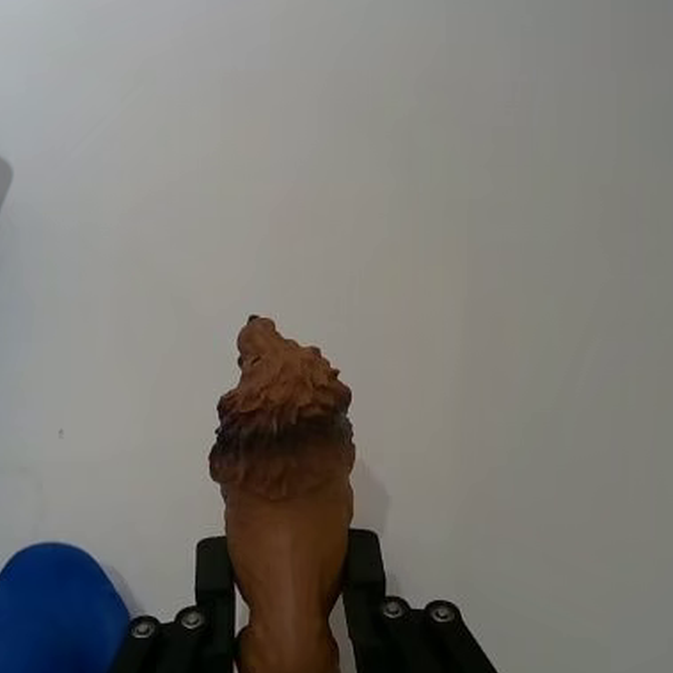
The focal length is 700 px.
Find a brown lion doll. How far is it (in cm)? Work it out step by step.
Pixel: (283, 453)
Opposite edges: (226, 508), (352, 508)
Size in pixels = 352 - 226 = 126 px
Actual size: about 2.9 cm
Depth = focal length * actual size / size in pixels = 700 * 2.9 / 126 = 16.1 cm
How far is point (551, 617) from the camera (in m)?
0.20
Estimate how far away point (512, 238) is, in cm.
26.3
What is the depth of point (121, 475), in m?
0.22
